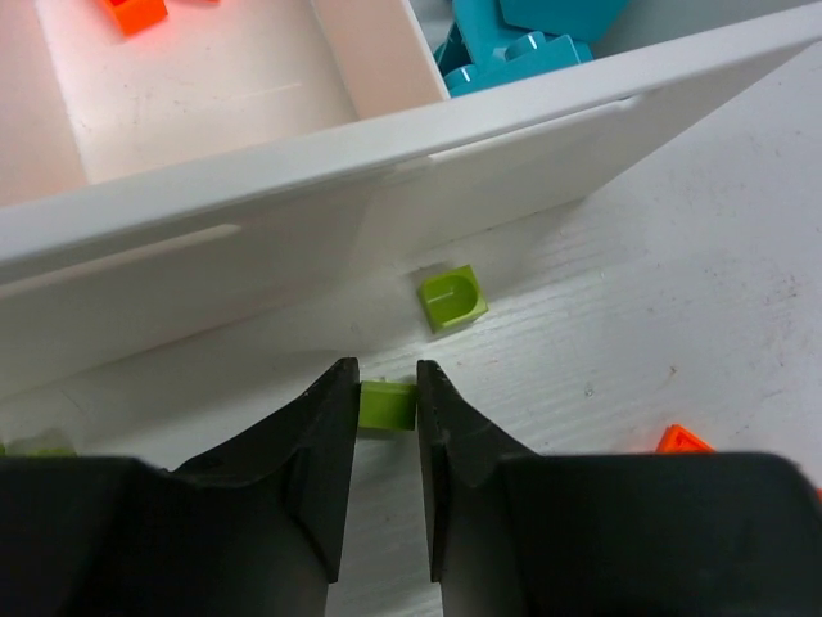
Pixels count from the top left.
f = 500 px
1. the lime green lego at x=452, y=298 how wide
About 1.8 cm
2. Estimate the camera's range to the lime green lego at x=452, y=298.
About 15.5 cm
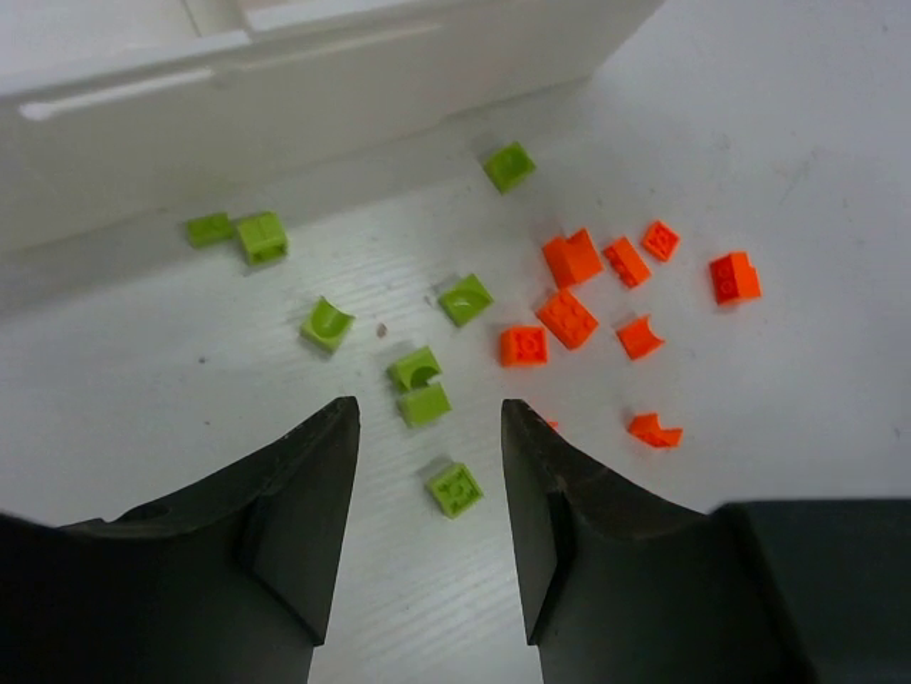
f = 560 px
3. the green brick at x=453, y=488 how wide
About 1.7 cm
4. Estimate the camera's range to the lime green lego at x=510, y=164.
About 25.6 cm
